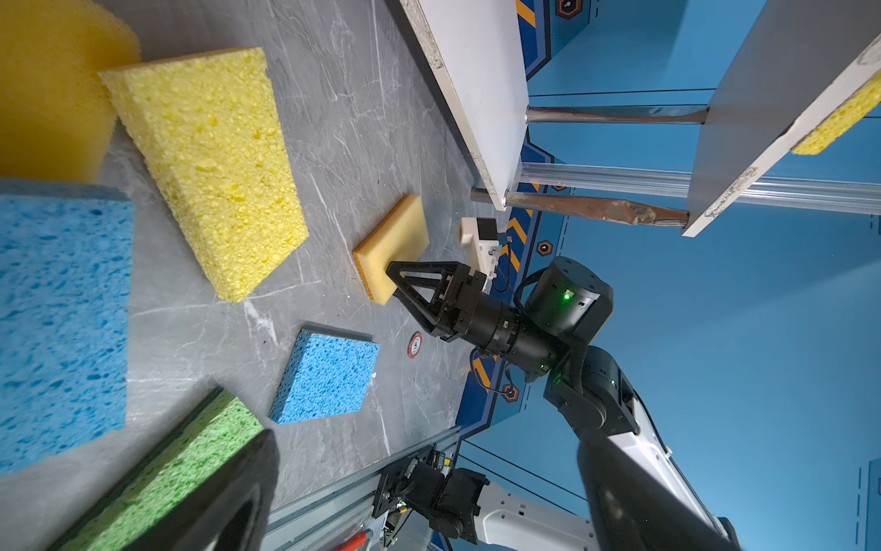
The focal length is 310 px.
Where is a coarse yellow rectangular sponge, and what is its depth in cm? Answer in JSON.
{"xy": [396, 239], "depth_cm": 35.5}
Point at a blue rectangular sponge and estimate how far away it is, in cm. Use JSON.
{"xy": [65, 239], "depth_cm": 11.1}
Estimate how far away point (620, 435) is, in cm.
30.1
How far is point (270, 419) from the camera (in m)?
0.269
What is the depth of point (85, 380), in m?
0.138
